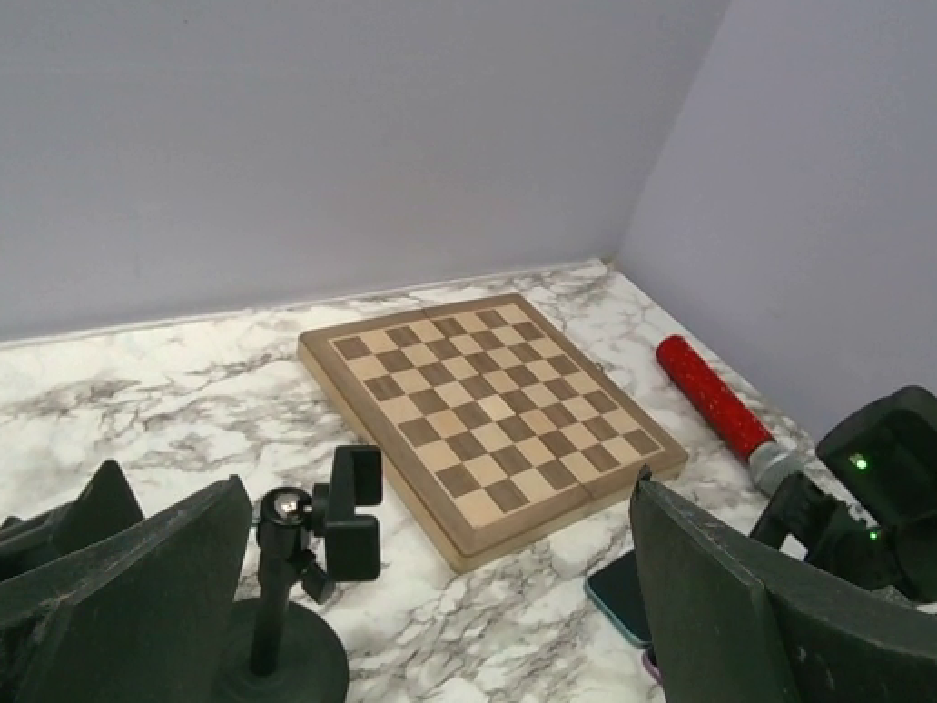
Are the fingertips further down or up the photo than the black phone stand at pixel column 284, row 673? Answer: Up.
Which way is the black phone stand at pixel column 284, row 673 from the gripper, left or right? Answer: left
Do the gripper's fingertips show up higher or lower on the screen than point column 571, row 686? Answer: Higher.
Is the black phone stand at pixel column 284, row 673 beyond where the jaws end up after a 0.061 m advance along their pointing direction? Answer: Yes.
